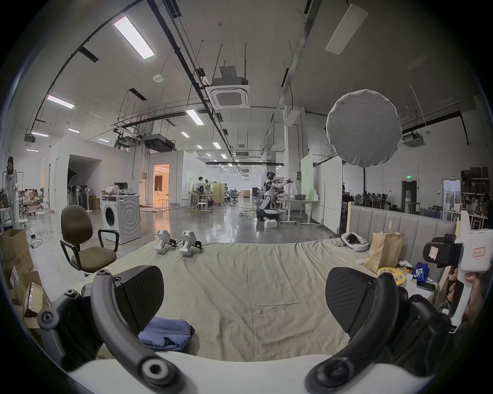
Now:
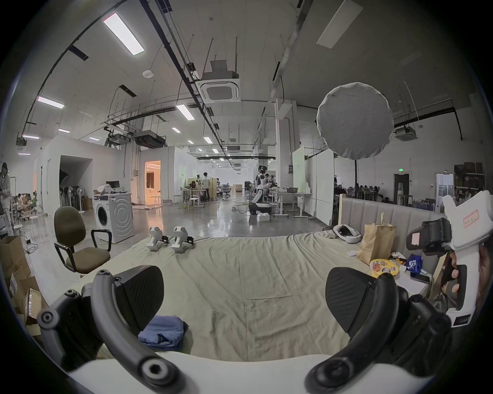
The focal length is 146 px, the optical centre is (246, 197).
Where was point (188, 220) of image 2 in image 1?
[196, 225]
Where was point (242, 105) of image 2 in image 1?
[251, 111]
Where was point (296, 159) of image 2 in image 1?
[305, 166]
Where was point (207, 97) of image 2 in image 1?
[217, 102]
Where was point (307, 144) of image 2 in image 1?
[315, 151]
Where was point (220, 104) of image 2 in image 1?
[230, 110]
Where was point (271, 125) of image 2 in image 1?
[280, 131]
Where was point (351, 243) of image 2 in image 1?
[358, 251]
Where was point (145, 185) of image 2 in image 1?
[154, 188]
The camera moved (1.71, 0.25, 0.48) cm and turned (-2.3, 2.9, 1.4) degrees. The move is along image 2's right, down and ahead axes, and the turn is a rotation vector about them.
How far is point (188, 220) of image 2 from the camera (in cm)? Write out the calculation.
In image 1: (196, 225)
Lens distortion: small
Corrected for the turn = (196, 225) rotated by (2.3, -2.9, -1.4) degrees = (189, 221)
Parallax in x = 189 - 188 = 1 px, too small to triangulate
Depth: about 388.1 cm
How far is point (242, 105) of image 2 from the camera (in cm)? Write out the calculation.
In image 1: (251, 111)
Lens distortion: too large to triangulate
Depth: about 640.2 cm
